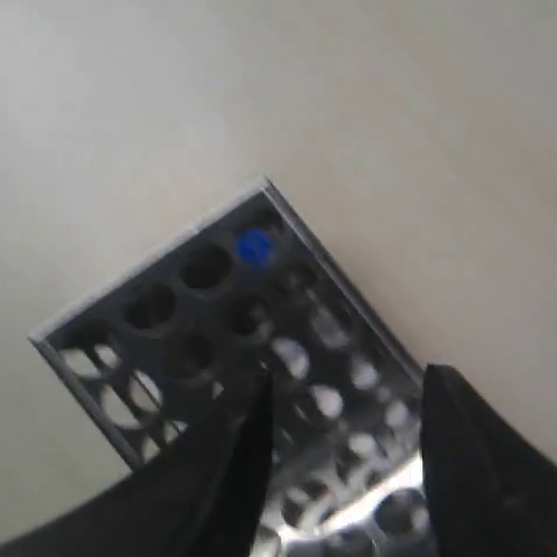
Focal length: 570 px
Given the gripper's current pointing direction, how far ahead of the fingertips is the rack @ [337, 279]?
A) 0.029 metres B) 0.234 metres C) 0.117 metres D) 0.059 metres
C) 0.117 metres
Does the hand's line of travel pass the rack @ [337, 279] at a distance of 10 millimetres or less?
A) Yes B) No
B) No
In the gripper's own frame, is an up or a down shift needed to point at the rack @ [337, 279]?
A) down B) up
A) down
